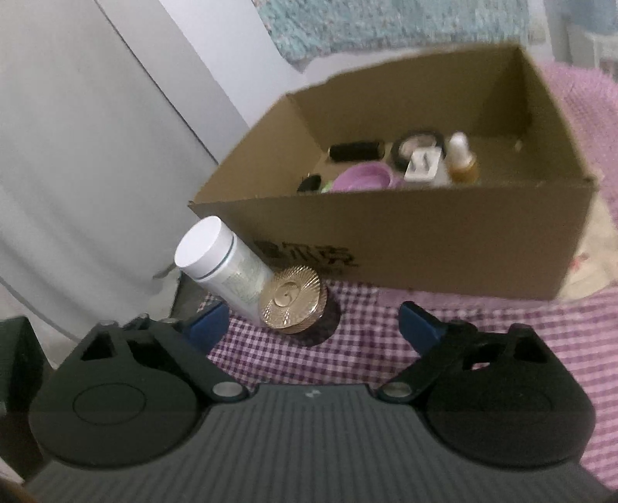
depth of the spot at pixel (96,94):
0.773 metres
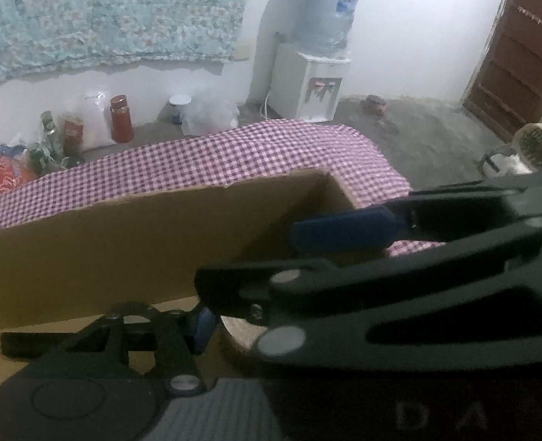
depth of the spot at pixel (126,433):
0.038 metres
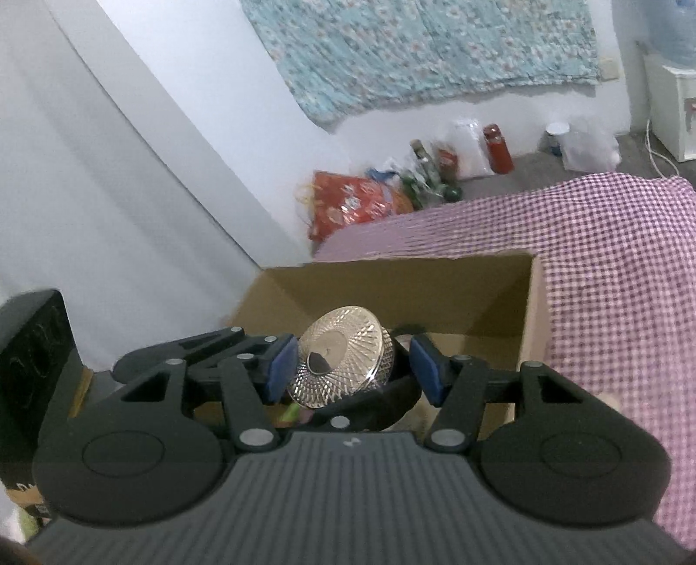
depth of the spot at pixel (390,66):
1.076 metres
